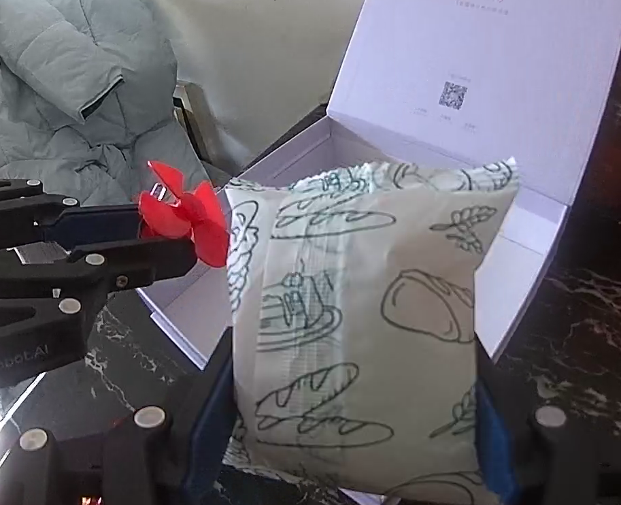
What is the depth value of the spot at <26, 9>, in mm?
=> Approximately 547 millimetres
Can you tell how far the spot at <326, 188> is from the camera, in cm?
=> Approximately 11 centimetres
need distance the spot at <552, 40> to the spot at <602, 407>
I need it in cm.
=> Approximately 26 centimetres
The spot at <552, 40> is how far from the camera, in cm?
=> Approximately 23 centimetres
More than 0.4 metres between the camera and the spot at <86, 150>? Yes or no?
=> Yes
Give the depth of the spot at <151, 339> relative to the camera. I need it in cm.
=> Approximately 30 centimetres
